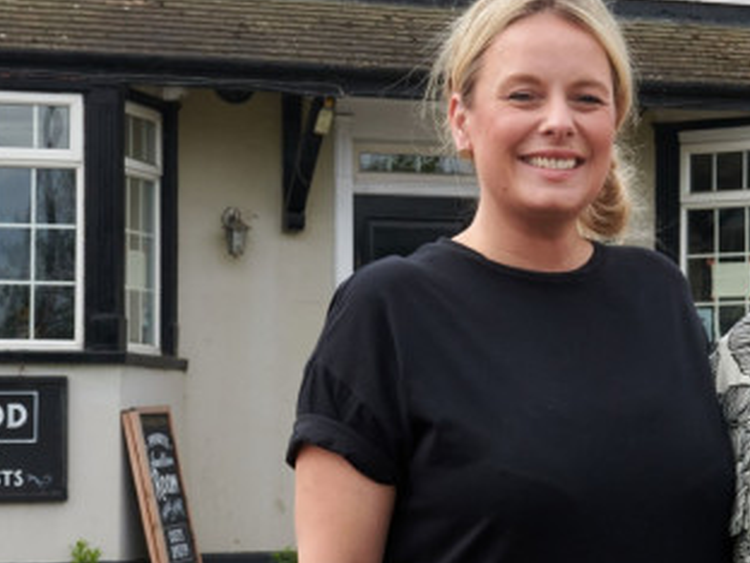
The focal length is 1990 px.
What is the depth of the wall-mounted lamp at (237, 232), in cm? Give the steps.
Edges: (231, 206), (241, 257)
True size ≈ 37.1 cm
Size in pixels = √((241 - 231)² + (257 - 206)²) = 52 px
Distance from the camera = focal length × true size / size in pixels = 1990 × 37.1 / 52 = 1419.8 cm
